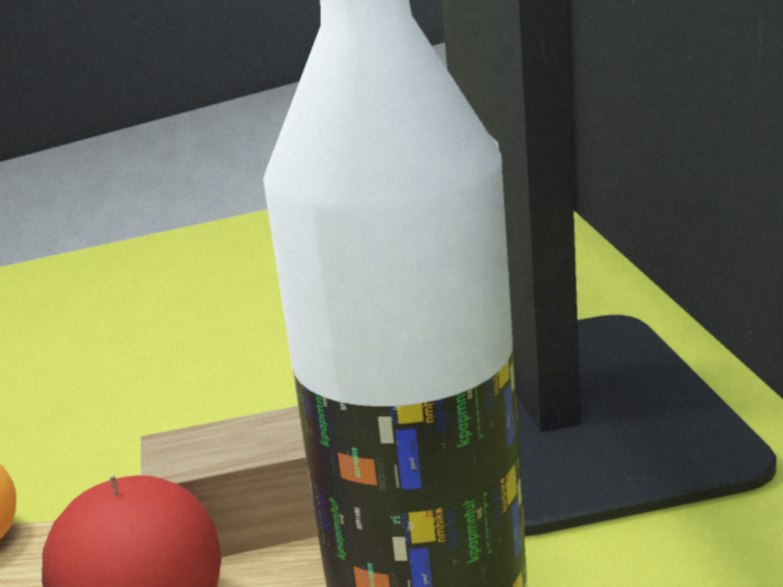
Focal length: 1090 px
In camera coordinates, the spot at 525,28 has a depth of 55.1cm.
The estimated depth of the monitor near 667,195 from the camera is 47.2cm.
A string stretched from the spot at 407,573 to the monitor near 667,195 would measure 19.4cm.
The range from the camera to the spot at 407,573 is 42.7cm.
